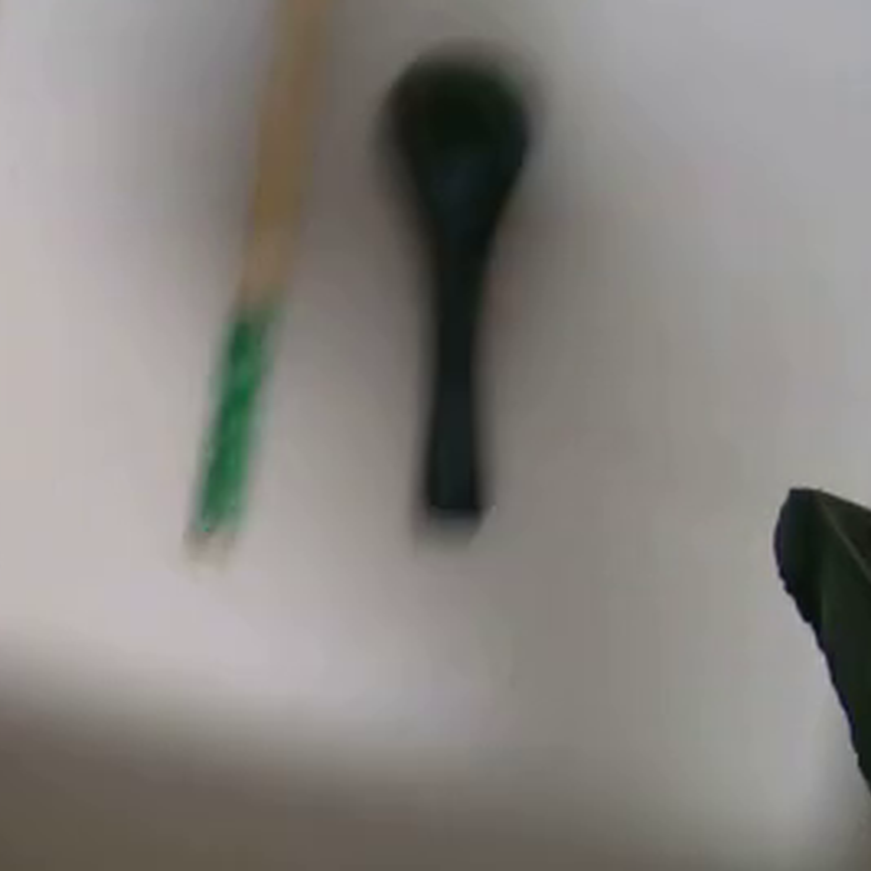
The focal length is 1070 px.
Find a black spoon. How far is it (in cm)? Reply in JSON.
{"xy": [455, 106], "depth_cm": 31.4}
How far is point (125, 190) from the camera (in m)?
0.336
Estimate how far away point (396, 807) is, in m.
0.325
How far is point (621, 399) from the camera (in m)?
0.317
